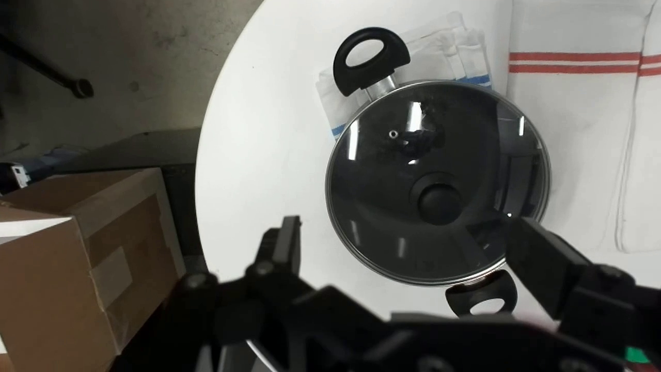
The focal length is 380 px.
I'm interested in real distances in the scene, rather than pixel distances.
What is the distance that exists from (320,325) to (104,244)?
0.734m

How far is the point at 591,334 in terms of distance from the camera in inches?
3.35

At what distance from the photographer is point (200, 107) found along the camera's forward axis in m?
1.372

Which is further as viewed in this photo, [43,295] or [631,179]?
[43,295]

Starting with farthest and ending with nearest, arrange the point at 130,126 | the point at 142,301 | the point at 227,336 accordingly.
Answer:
the point at 130,126 → the point at 142,301 → the point at 227,336

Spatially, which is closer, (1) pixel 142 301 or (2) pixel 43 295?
(2) pixel 43 295

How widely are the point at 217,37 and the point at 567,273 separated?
4.497ft

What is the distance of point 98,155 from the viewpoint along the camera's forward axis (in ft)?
3.690

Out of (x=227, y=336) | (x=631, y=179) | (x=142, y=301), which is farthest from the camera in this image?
(x=142, y=301)

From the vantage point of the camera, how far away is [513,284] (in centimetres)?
47.0

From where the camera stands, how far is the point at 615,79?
46.4cm

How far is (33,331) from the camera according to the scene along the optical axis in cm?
59.4

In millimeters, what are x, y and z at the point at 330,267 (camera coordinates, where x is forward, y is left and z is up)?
(619, 2, -130)

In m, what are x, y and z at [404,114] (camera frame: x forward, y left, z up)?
(0.420, -0.081, 0.081)

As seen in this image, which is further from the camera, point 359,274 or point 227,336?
point 359,274

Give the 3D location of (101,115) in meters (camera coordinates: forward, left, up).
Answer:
(1.442, 0.874, 0.273)

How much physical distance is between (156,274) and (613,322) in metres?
0.892

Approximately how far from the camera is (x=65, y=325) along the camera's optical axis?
639mm

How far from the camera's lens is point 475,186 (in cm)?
43.6

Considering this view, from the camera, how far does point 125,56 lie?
1.360m

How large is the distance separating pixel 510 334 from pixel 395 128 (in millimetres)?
350

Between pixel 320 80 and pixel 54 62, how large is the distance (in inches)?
54.06

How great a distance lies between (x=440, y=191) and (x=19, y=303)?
642 mm
